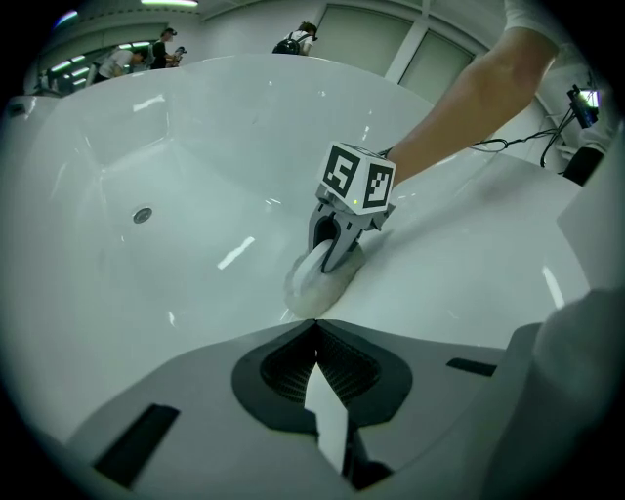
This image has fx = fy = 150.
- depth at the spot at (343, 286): 11.4 inches.
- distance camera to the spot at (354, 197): 6.5 inches.
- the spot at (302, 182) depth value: 16.5 inches.
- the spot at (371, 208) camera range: 6.9 inches.
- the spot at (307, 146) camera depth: 14.4 inches.
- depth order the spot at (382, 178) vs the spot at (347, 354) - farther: The spot at (382, 178).
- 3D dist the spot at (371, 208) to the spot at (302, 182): 12.1 inches.
